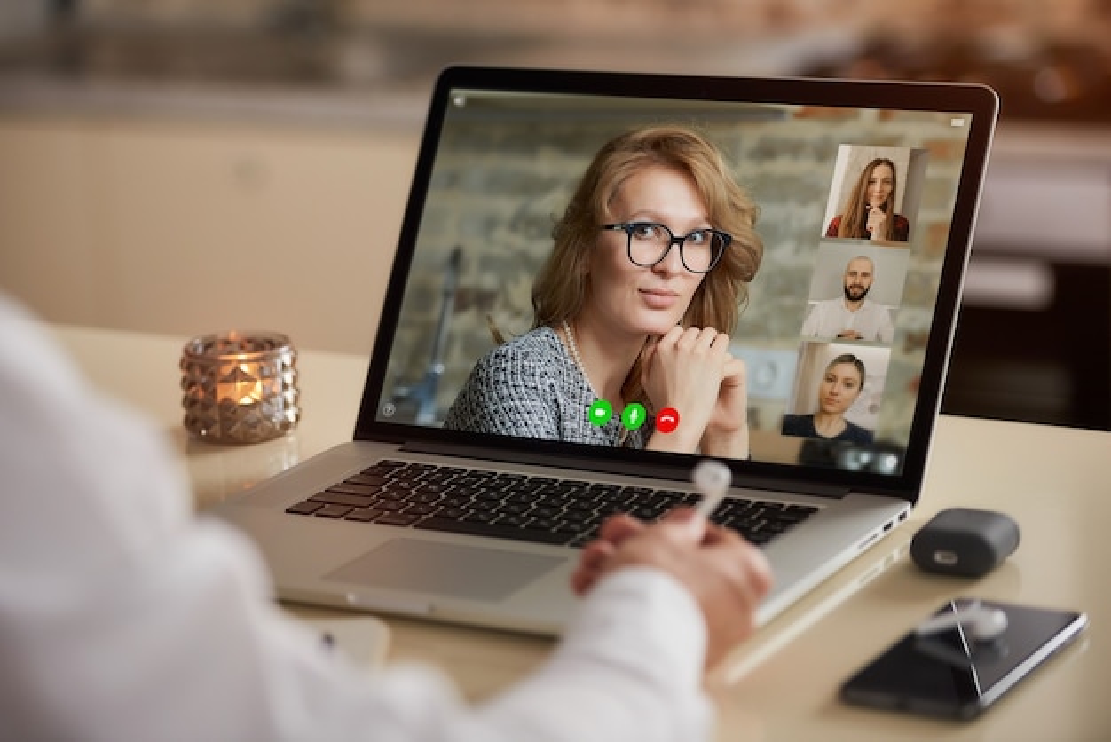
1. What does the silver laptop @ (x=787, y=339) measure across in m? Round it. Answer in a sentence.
The breadth of the silver laptop @ (x=787, y=339) is about 0.3 m.
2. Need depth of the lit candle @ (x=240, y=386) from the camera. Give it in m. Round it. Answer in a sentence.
From where the picture was taken, the lit candle @ (x=240, y=386) is about 1.5 m away.
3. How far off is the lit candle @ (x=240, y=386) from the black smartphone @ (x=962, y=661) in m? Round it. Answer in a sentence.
The estimated distance from the lit candle @ (x=240, y=386) to the black smartphone @ (x=962, y=661) is 0.5 m.
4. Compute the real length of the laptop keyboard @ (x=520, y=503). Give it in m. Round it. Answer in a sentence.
The span of the laptop keyboard @ (x=520, y=503) along its longest direction is 0.3 m.
